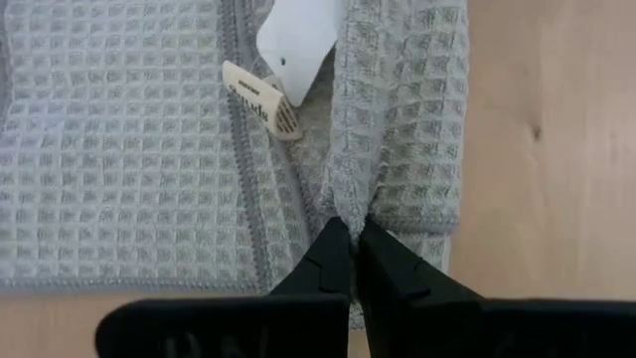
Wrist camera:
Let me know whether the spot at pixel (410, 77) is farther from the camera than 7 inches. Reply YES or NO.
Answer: NO
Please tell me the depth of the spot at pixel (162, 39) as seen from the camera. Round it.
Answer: 0.13 meters
